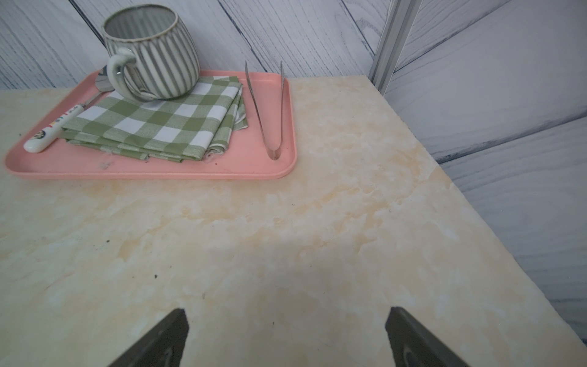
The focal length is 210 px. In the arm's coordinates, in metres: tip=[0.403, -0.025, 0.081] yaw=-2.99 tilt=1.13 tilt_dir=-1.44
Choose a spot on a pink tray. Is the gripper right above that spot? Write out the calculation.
Pink tray: pixel (158, 173)
Where the gripper would land: (284, 332)
Gap right in the picture ≈ -0.138 m
Gap up in the picture ≈ 0.130 m
Picture right, in the arm's axes = (cos(yaw), sin(yaw)) = (cos(-2.99), sin(-2.99)) = (-0.989, -0.151)
Picture up, in the arm's axes = (-sin(yaw), cos(yaw)) = (0.151, -0.989)
Move = gap right · picture right + gap up · picture up = -0.138 · (-0.989, -0.151) + 0.130 · (0.151, -0.989) = (0.156, -0.108) m
New position = tip + move = (0.403, -0.025) + (0.156, -0.108) = (0.559, -0.133) m
Distance to move = √(0.156² + (-0.108)²) = 0.190 m
Lined up (within 0.02 m)? 0.190 ≥ 0.02, so no
